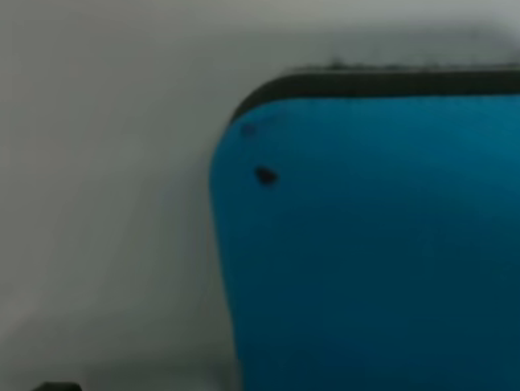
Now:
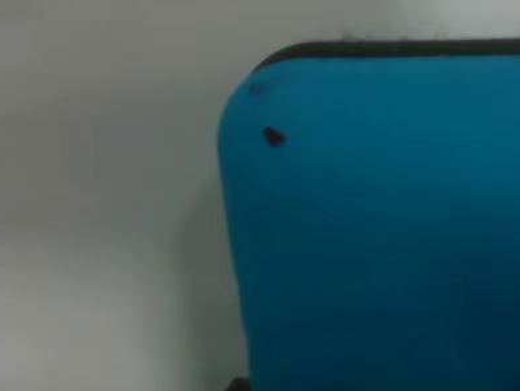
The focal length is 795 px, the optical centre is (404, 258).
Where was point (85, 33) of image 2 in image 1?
[55, 80]
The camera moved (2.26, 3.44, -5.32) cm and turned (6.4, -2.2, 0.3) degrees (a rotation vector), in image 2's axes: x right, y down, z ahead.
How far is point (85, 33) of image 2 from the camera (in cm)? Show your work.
In image 1: (55, 80)
Lens distortion: small
With the camera's turn undone = (55, 80) rotated by (-6.4, 2.2, -0.3) degrees = (96, 175)
Parallax in y = 175 - 33 = 142 px
Pixels from centre = 175 - 258 = -83 px
Depth = (focal length * move down - pixels from centre * move ahead) / parallax = (795 * 3.44 - (-83) * (-5.32)) / 142 = (2734.8 - 441.56) / 142 = 2293.24 / 142 = 16.1 cm
